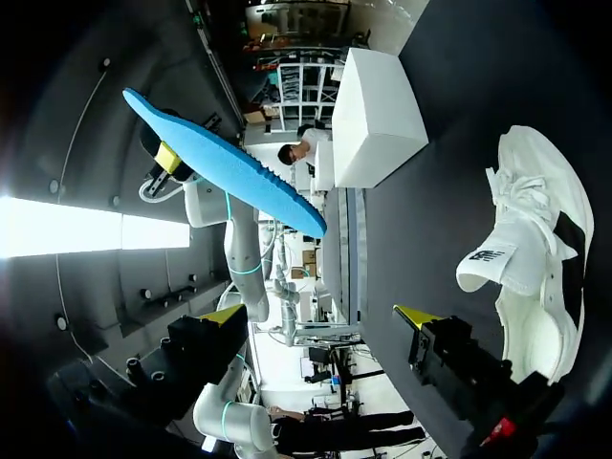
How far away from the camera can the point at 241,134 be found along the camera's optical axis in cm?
450.1

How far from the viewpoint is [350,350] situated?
4.199 m

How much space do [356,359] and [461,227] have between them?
4384 millimetres

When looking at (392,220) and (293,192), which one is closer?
(293,192)

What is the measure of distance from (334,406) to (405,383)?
5106mm

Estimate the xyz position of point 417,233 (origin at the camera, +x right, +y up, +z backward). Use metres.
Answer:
(0.229, 0.004, -0.435)

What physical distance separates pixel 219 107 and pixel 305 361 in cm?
640.0

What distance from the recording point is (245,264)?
0.487m

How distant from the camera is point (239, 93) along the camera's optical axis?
11.665 ft

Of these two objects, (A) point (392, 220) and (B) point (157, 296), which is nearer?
(A) point (392, 220)

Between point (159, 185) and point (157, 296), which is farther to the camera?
point (157, 296)

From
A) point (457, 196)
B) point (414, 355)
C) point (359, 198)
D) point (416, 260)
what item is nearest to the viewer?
point (414, 355)

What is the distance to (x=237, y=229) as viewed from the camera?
0.434 meters

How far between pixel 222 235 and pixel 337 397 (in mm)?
5343

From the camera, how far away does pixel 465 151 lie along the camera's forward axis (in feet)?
0.817

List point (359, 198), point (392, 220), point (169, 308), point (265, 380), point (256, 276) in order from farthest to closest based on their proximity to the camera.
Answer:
point (265, 380) > point (169, 308) > point (359, 198) > point (392, 220) > point (256, 276)

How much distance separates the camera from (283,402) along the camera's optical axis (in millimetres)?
4361

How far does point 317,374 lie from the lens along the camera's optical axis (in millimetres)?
3857

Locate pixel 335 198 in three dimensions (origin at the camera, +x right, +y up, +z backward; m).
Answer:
(0.117, 0.290, -1.556)

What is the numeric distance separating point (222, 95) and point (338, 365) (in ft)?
16.255

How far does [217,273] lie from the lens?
4491 millimetres

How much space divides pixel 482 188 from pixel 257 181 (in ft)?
1.011

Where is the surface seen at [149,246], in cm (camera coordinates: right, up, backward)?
(-160.0, -10.2, -138.1)
